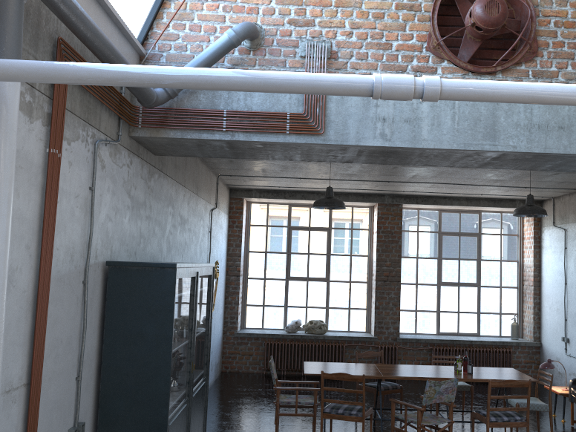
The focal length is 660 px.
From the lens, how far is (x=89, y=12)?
4.74m

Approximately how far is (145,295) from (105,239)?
572mm

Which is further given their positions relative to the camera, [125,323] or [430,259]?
[430,259]

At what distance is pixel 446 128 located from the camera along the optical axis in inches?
235

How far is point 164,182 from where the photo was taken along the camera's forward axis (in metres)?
7.64

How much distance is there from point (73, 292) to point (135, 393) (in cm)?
107

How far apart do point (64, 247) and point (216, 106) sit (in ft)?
6.86

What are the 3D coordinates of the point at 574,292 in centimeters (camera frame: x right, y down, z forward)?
(545, 145, 1231)

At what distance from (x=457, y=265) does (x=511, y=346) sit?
6.97 feet

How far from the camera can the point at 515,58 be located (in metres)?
6.06

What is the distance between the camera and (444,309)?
1487 centimetres

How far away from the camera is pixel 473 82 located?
2.77 meters

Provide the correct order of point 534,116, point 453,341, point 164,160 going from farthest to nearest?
point 453,341
point 164,160
point 534,116

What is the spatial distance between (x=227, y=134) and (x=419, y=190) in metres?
7.91

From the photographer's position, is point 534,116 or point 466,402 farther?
point 466,402

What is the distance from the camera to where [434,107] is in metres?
5.99

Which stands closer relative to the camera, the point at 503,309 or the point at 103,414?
the point at 103,414

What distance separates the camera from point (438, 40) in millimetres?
6088

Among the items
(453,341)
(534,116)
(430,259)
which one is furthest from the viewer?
(430,259)

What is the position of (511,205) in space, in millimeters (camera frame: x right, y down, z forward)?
(4869, -217, 14136)

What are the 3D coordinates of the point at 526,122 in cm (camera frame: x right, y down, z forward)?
(221, -87, 596)

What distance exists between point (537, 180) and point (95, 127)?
8250mm

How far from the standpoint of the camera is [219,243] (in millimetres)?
12866
